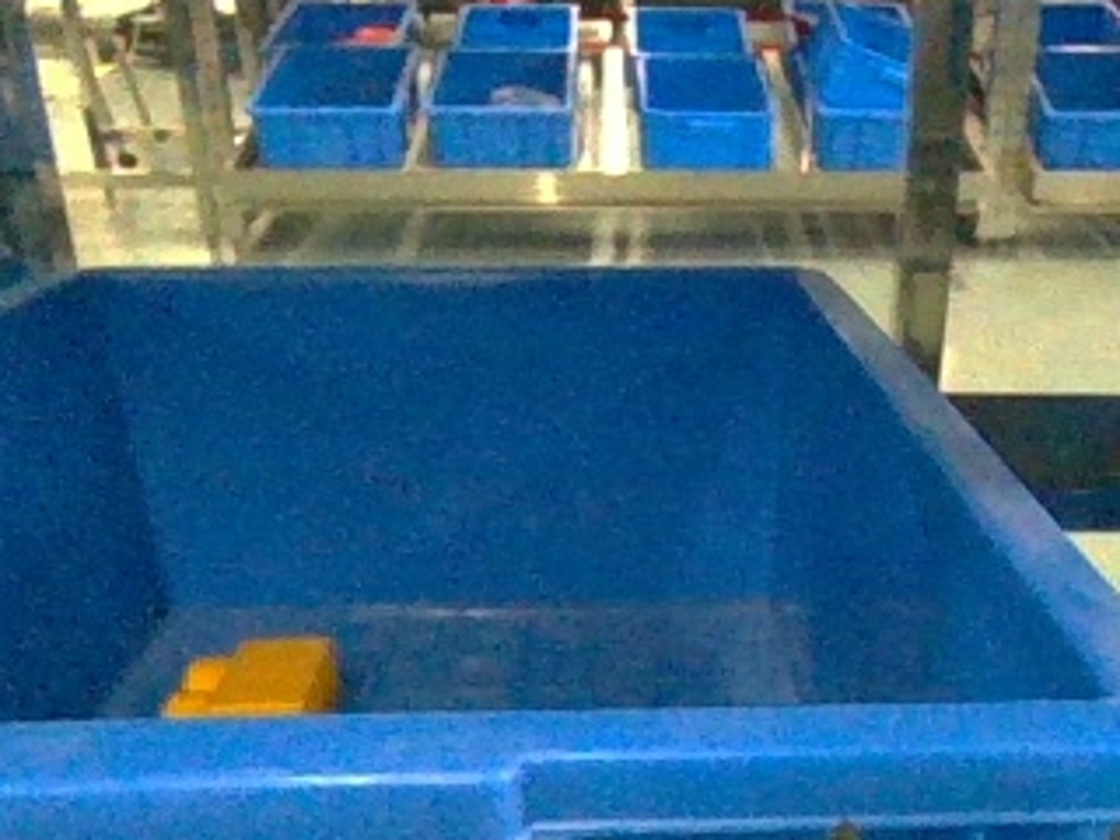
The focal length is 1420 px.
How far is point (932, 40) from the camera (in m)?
0.971
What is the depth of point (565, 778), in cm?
21.7
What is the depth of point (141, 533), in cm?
66.3
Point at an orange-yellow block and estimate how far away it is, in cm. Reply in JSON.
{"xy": [250, 677], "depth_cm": 55.6}
